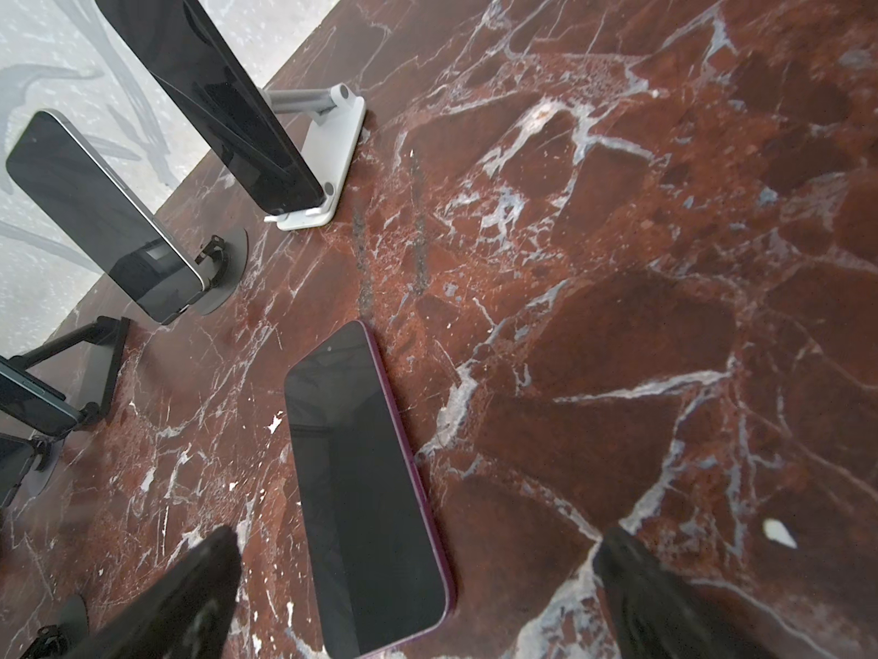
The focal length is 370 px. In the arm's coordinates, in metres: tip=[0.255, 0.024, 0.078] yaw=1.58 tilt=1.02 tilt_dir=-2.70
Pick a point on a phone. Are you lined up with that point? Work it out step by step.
Phone: at (378, 564)
Spot straight below the gripper: (509, 530)
Error right in the image ≈ -0.061 m
Error up in the image ≈ -0.013 m
Image right, in the arm's axes = (cos(yaw), sin(yaw)) = (cos(1.58), sin(1.58)) = (-0.009, 1.000)
Image up, in the arm's axes = (-sin(yaw), cos(yaw)) = (-1.000, -0.009)
Move = error right × image right + error up × image up = -0.061 × (-0.009, 1.000) + (-0.013) × (-1.000, -0.009) = (0.014, -0.061) m
Goal = tip + move = (0.255, 0.024) + (0.014, -0.061) = (0.269, -0.037) m
Length of the move = √(0.014² + (-0.061)²) = 0.063 m
Lined up (within 0.02 m)? 0.063 ≥ 0.02, so no
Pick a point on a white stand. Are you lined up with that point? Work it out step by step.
White stand: at (334, 133)
Spot straight below the gripper: (509, 530)
Error right in the image ≈ -0.114 m
Error up in the image ≈ 0.271 m
Image right, in the arm's axes = (cos(yaw), sin(yaw)) = (cos(1.58), sin(1.58)) = (-0.009, 1.000)
Image up, in the arm's axes = (-sin(yaw), cos(yaw)) = (-1.000, -0.009)
Move = error right × image right + error up × image up = -0.114 × (-0.009, 1.000) + 0.271 × (-1.000, -0.009) = (-0.270, -0.116) m
Goal = tip + move = (0.255, 0.024) + (-0.270, -0.116) = (-0.015, -0.092) m
Length of the move = √((-0.270)² + (-0.116)²) = 0.294 m
Lined up (within 0.02 m)? 0.294 ≥ 0.02, so no
